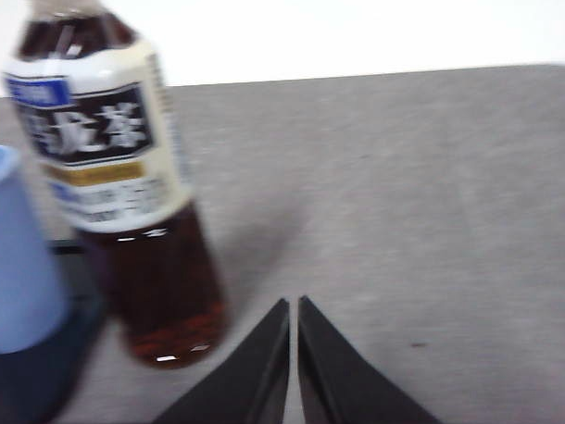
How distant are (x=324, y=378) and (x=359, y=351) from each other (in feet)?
0.584

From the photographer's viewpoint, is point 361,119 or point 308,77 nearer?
point 361,119

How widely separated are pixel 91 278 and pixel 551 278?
32.2 centimetres

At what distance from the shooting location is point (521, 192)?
36.9 centimetres

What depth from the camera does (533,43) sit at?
63.7 cm

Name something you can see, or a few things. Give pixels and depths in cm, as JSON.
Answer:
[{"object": "dark bottle", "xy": [118, 177], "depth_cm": 17.3}]

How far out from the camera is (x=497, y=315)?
259mm

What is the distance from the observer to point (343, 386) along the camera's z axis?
0.247 ft

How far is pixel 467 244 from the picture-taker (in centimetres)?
31.6

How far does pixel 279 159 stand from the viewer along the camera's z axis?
0.454 m

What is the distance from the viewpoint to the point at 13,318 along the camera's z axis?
0.245 m

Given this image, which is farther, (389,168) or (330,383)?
(389,168)

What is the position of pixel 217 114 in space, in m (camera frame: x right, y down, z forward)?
(-0.090, -0.135, 0.577)

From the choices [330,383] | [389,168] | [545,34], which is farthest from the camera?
[545,34]

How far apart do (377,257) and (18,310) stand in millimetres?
234

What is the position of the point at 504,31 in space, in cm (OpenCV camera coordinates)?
(33.7, -27.4, 62.9)

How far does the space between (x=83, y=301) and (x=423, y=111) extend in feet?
1.464

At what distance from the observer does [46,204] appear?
15.82 inches
